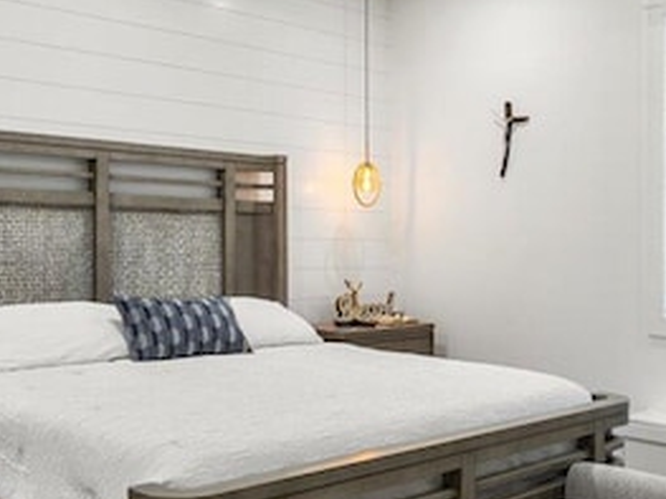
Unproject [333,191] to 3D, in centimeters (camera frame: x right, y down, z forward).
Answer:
(0, -35, 579)

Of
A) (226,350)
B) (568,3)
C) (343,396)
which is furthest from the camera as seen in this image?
(568,3)

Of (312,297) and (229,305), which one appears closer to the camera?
(229,305)

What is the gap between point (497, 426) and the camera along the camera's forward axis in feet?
10.2

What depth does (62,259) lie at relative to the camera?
4.49 m

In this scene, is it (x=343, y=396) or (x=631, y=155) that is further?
(x=631, y=155)

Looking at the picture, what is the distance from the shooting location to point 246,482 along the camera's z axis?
7.80 feet

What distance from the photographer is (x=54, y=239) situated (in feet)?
14.7

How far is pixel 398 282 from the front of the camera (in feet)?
20.1

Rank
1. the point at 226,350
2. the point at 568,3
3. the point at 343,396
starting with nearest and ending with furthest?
the point at 343,396
the point at 226,350
the point at 568,3

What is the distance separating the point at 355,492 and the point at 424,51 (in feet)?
12.5

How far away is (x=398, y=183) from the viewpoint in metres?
6.10

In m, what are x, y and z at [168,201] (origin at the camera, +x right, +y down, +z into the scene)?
(-0.83, -0.24, 4.88)

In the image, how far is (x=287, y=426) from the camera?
2743 mm

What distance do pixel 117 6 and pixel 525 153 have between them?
232 centimetres

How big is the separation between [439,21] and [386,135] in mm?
786

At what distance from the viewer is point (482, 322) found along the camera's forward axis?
5.62m

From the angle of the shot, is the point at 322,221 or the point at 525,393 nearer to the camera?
the point at 525,393

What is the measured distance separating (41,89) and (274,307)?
5.01ft

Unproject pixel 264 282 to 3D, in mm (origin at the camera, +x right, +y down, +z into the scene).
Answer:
(-371, 177, 5288)

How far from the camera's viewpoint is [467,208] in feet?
18.7

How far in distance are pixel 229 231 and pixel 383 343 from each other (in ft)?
3.43

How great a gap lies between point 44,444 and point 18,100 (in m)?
2.16
